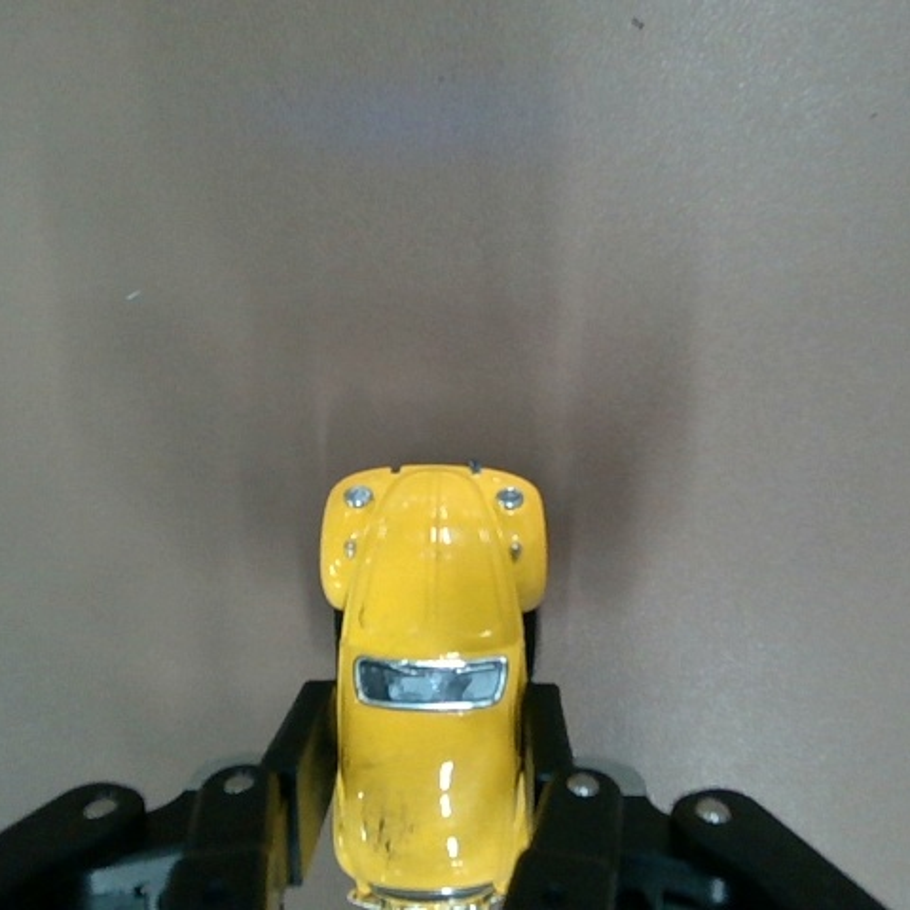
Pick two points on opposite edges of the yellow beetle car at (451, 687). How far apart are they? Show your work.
Physical size ≈ 3.6 cm
Endpoints: (338, 687), (524, 687)
Apparent size = 524 - 338 = 186 px
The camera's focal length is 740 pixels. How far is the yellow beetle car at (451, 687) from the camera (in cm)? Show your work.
Distance = focal length · physical size / apparent size = 740 · 3.6 / 186 = 14.3 cm
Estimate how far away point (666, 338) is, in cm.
15.2
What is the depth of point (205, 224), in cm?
15.7
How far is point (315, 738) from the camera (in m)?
0.136
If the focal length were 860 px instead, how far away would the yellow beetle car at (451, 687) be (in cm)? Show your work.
Distance = focal length · physical size / apparent size = 860 · 3.6 / 186 = 16.6 cm
